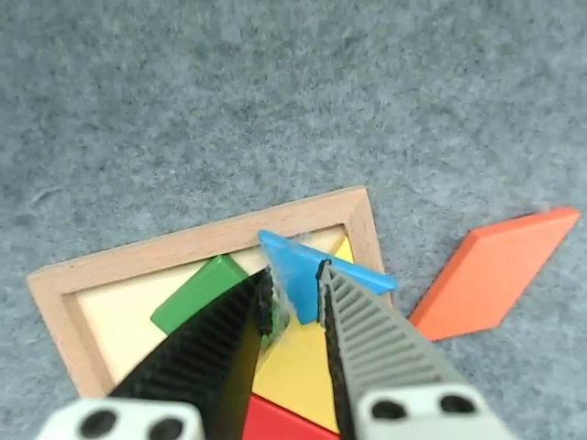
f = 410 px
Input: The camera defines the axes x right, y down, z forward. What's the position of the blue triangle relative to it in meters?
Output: (0.001, 0.013, 0.133)
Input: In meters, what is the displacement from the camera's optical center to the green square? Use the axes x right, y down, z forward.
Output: (-0.025, 0.019, 0.143)
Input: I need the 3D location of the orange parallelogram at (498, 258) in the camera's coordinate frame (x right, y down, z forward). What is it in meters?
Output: (0.070, 0.013, 0.143)
